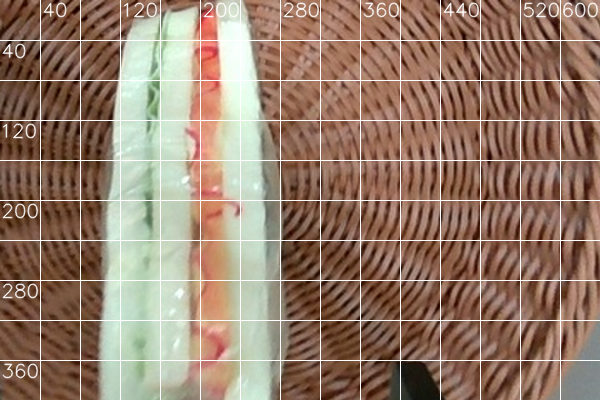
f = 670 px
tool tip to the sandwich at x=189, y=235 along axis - 3.8 cm
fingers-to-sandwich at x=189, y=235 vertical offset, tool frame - 2.3 cm up
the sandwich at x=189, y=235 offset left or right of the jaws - 0.6 cm to the left
